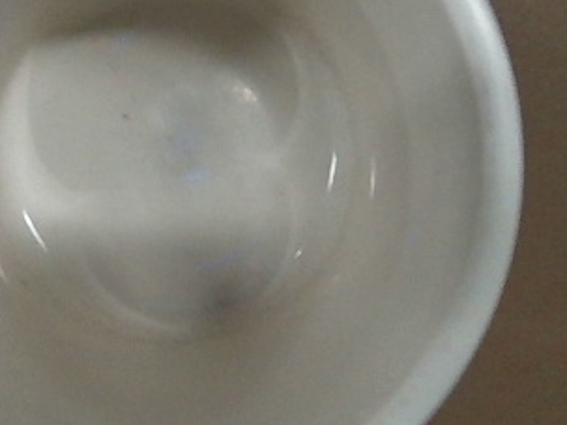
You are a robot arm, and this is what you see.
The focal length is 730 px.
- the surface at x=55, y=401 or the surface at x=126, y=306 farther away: surface at x=126, y=306
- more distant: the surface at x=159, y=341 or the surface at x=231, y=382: surface at x=159, y=341
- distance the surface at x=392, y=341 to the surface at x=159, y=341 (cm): 8
